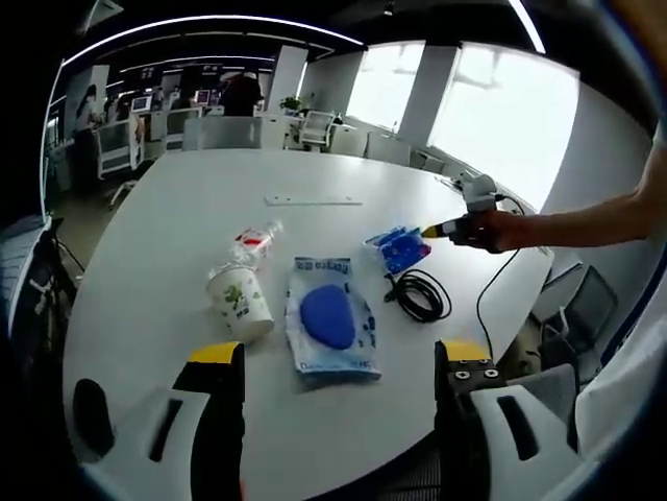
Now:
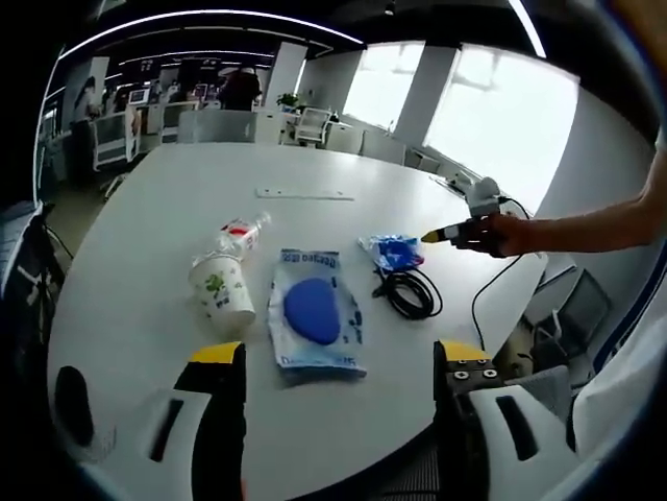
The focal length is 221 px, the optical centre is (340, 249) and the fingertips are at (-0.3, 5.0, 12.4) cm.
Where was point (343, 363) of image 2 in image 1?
[358, 366]
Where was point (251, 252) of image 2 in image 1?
[265, 260]
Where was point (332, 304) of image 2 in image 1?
[347, 310]
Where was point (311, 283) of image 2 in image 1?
[325, 290]
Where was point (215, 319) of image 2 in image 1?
[234, 329]
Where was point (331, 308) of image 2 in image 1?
[346, 314]
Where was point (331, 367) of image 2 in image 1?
[348, 371]
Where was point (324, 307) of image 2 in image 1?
[339, 313]
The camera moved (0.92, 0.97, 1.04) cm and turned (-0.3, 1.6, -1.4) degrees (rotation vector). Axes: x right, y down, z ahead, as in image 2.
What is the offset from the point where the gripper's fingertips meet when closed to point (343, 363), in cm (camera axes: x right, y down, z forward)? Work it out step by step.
In image 1: (358, 366)
Lens distortion: small
With the camera's turn undone = (358, 366) rotated by (0.3, -1.6, 1.4) degrees = (349, 365)
Shift in x = 349 - 343 = 6 px, too small to triangulate
Depth ≈ 23.4 cm
Right of the camera ≈ 0.4 cm
Down from the camera ≈ 13.3 cm
From the fingertips = (right, down, depth) - fingertips = (0.4, 13.3, 23.4) - (-0.3, 5.0, 12.4) = (0.7, 8.3, 11.0) cm
Would closing now pinch that exact spot? no
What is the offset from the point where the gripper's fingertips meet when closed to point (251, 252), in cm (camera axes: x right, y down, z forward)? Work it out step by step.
In image 1: (265, 260)
Lens distortion: small
With the camera's turn undone = (265, 260) rotated by (0.3, -1.6, 1.4) degrees = (258, 257)
Shift in x = 258 - 251 = 7 px, too small to triangulate
Depth ≈ 34.7 cm
Right of the camera ≈ -14.7 cm
Down from the camera ≈ 0.4 cm
From the fingertips = (right, down, depth) - fingertips = (-14.7, 0.4, 34.7) - (-0.3, 5.0, 12.4) = (-14.4, -4.6, 22.3) cm
Would closing now pinch that exact spot? no
